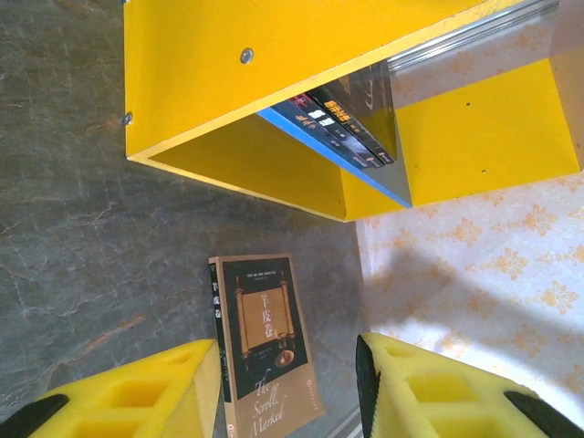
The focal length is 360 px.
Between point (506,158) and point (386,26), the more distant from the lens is point (506,158).
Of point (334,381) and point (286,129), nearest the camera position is point (286,129).
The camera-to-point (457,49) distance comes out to 767mm.
